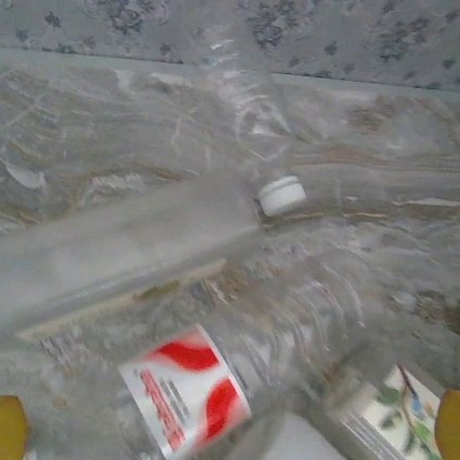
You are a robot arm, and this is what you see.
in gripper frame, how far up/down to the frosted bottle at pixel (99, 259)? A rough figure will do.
down 0.03 m
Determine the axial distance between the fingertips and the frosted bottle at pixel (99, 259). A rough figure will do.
0.14 m
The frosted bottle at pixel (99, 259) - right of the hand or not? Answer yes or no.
no
